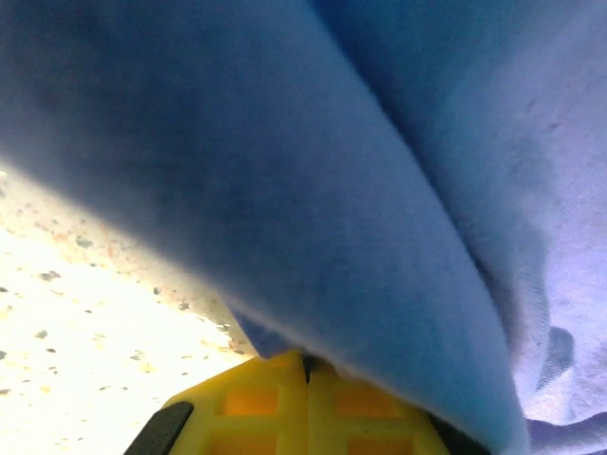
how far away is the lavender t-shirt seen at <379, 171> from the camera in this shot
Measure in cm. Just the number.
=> 5.7
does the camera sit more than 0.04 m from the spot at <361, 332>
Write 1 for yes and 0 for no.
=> 1
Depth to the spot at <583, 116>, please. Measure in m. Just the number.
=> 0.063
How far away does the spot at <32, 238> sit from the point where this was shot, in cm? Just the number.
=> 6.0
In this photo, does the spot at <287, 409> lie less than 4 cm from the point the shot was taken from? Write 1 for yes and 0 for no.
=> 0
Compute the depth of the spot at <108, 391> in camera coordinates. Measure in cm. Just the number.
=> 9.3
